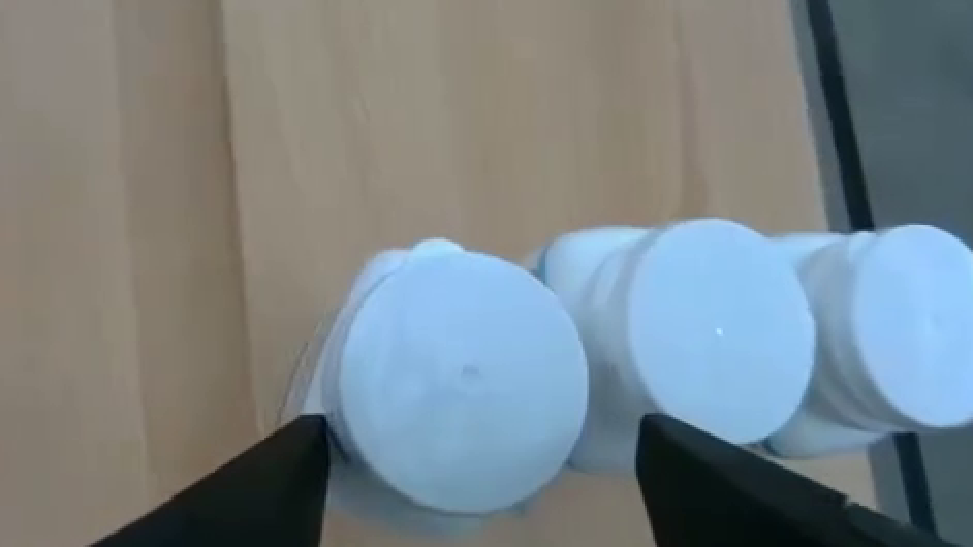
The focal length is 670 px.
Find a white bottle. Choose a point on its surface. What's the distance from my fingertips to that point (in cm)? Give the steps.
Where the fingertips would meet: pixel (476, 463), depth ≈ 10.9 cm
White bottle: pixel (905, 298), depth ≈ 12.7 cm
Forward = object depth - fingertip depth = 12.7 - 10.9 = 1.8 cm
Right of the fingertips ≈ 8.4 cm
Down from the fingertips ≈ -2.8 cm
Straight-line distance = sqrt(forward^2 + right^2 + down^2) = sqrt(1.8^2 + 8.4^2 + (-2.8)^2) = 9.0 cm
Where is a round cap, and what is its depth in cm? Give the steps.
Position in the image: (461, 368)
Edge pixels: (404, 496), (518, 269)
Size in the image = sqrt((518 - 404)^2 + (496 - 269)^2) = 254 px
True size ≈ 3.7 cm
Distance = focal length * true size / size in the image = 670 * 3.7 / 254 = 9.8 cm
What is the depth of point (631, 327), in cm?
10.8
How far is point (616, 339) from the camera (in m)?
0.110
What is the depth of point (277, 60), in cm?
18.0
